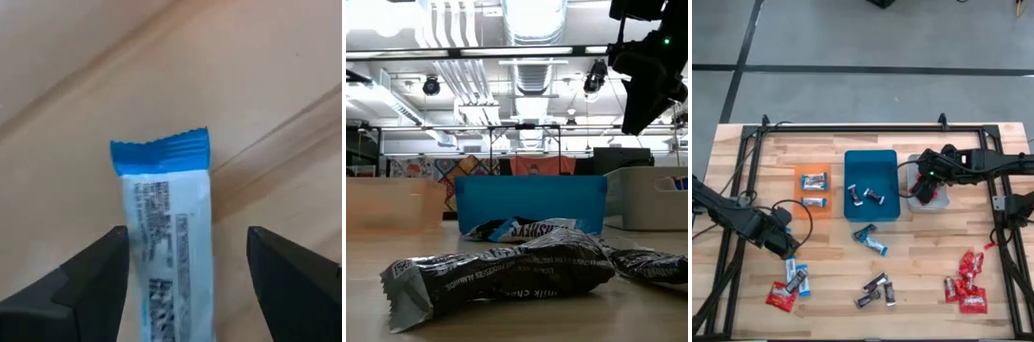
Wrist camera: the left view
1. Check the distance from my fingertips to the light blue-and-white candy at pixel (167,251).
9 millimeters.
